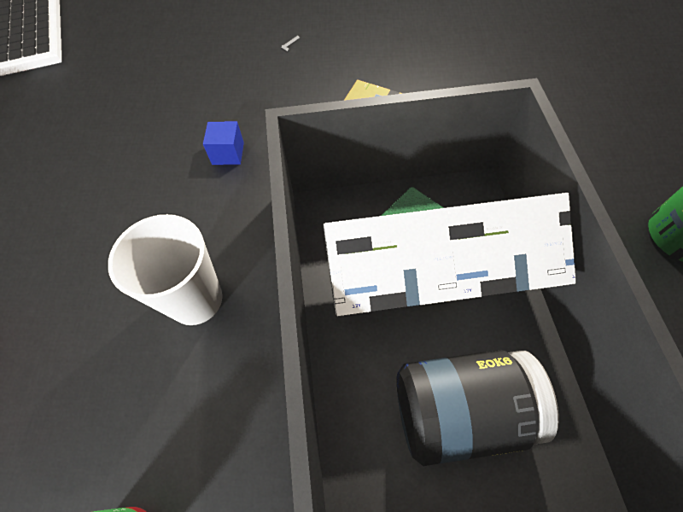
further back: the jar @ (475, 405) or the cube @ (224, 142):
The cube
closest to lens, pixel (388, 315) or the box @ (450, 253):
The box @ (450, 253)
camera proximity pixel (523, 29) vs the cup @ (165, 265):
The cup @ (165, 265)
pixel (46, 386) depth estimate:
39.5 cm
nearest to cam (pixel (570, 369)|pixel (367, 254)):
Pixel (367, 254)
estimated depth of pixel (324, 371):
39.3 cm
pixel (340, 118) distance from viewpoint:
39.9 cm
